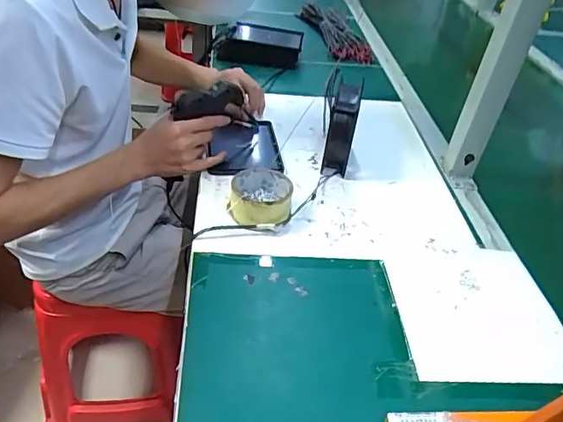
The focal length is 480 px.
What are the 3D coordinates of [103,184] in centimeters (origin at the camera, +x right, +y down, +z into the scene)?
(-26.1, -3.8, 69.8)

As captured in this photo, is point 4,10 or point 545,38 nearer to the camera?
point 4,10

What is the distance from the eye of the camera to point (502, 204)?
3.604ft

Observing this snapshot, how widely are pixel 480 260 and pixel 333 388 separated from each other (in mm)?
292

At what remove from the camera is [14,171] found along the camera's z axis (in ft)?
2.074

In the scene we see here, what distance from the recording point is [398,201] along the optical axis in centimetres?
72.8

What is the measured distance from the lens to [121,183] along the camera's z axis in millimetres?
710

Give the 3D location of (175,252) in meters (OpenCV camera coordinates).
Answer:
(-0.190, 0.076, 0.845)

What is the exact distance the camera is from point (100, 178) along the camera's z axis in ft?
2.276

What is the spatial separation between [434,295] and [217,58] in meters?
0.812

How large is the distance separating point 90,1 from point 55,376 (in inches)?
29.87

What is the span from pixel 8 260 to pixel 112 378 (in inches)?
17.47

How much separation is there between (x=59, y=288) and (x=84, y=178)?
0.249 meters

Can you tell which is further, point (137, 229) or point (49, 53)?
point (137, 229)

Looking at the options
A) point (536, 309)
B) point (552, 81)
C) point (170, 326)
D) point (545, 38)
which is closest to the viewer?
point (536, 309)

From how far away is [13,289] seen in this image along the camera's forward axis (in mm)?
1323

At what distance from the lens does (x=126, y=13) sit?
2.413 feet

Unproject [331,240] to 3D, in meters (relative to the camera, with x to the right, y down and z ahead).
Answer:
(0.068, 0.041, 0.647)

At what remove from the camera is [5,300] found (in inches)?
52.14

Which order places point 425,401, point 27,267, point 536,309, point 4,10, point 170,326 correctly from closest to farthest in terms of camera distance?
point 425,401 → point 4,10 → point 536,309 → point 27,267 → point 170,326

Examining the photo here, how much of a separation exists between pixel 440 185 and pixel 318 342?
0.385 metres

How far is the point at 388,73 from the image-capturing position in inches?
44.85

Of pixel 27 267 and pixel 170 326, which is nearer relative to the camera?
pixel 27 267
